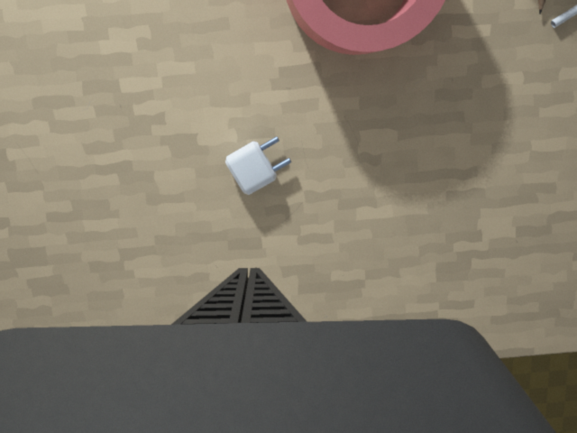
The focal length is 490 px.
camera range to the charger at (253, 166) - 37.3 centimeters
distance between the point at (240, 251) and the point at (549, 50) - 28.6 centimeters
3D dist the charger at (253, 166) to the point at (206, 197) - 5.1 centimeters
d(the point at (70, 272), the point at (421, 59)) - 32.9 centimeters
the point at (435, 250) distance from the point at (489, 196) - 6.2 centimeters
